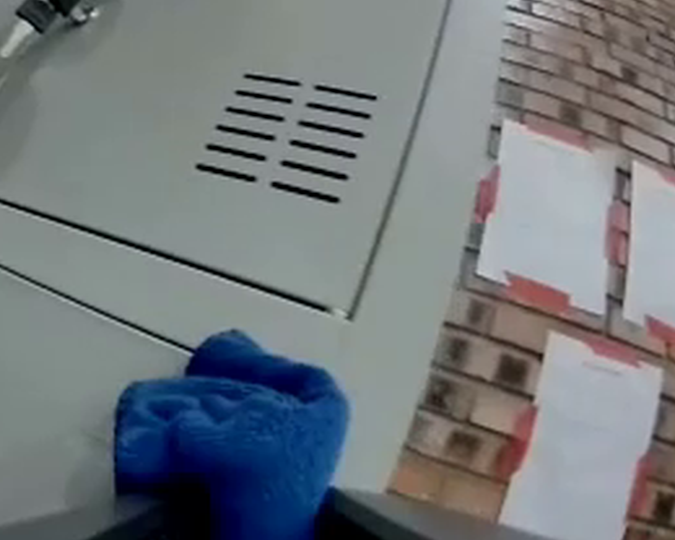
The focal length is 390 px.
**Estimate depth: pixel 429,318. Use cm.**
13.3 cm, roughly.

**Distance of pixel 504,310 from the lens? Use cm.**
Somewhere near 56.1 cm.

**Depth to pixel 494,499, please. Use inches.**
18.8 in, roughly.

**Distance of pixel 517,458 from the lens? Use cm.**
Depth: 49.3 cm.

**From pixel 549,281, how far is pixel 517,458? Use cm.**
Around 25.6 cm.

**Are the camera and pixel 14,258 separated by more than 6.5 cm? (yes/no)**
Yes

